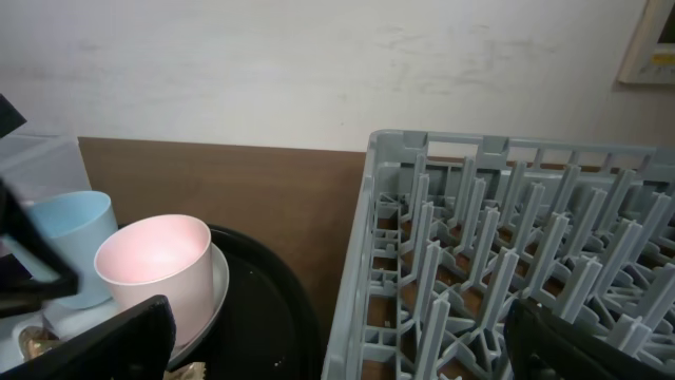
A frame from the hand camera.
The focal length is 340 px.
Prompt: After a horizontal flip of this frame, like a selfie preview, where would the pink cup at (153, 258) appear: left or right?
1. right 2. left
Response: 1. right

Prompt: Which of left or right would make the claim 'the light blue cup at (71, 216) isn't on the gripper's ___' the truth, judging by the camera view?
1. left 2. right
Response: 2. right

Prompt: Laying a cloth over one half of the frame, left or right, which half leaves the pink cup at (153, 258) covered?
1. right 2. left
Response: 2. left

